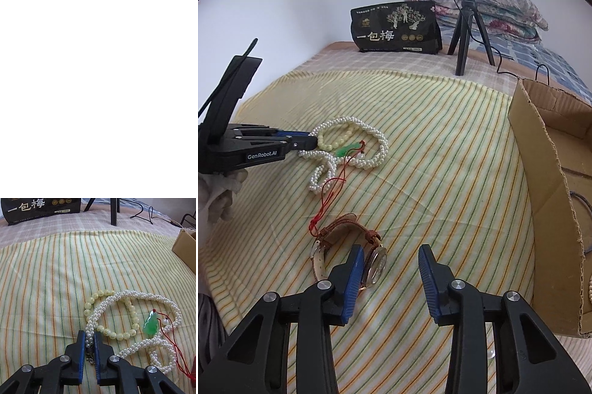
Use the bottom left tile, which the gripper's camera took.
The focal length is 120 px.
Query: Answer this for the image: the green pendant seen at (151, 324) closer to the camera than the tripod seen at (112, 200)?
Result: Yes
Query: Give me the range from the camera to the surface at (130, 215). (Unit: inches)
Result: Around 13.5 in
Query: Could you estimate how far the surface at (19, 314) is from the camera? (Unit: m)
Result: Around 0.113 m
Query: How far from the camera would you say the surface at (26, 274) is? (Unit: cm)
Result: Around 14.5 cm
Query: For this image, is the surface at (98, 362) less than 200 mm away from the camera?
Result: Yes
